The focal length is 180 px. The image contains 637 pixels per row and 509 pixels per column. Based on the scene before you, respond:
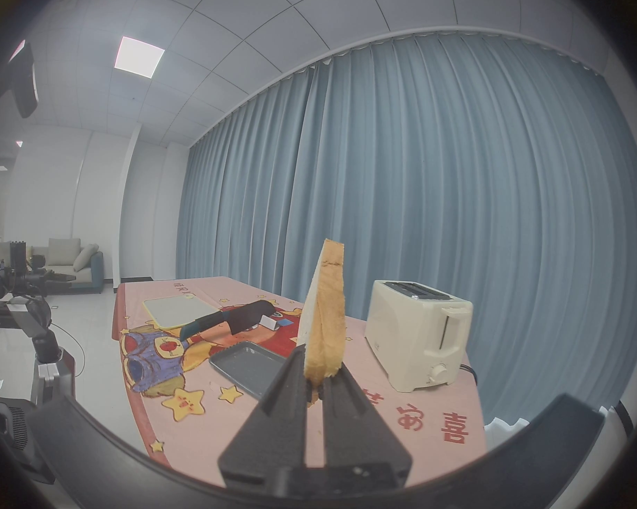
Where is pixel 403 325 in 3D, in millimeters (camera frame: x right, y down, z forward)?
(140, 118, 271)

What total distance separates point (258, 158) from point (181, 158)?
274.9cm

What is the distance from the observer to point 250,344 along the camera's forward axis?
344 mm

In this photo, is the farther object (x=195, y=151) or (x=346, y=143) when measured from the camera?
(x=195, y=151)

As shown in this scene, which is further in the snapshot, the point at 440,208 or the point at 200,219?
the point at 200,219

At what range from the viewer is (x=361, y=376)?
0.290 m

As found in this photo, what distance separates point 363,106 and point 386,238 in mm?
991

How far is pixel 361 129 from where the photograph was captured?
3.545 ft

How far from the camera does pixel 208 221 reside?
217.5 cm

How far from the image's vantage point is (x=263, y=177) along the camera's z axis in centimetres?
156.6

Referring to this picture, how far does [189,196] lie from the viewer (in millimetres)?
2703

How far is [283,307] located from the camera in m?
0.634

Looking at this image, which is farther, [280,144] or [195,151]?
[195,151]

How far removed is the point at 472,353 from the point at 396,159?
120.6cm

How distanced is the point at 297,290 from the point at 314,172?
35.99 inches

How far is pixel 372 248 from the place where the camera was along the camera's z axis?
1028 millimetres

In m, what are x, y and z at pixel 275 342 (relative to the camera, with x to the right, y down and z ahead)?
(-0.099, 0.203, 0.385)
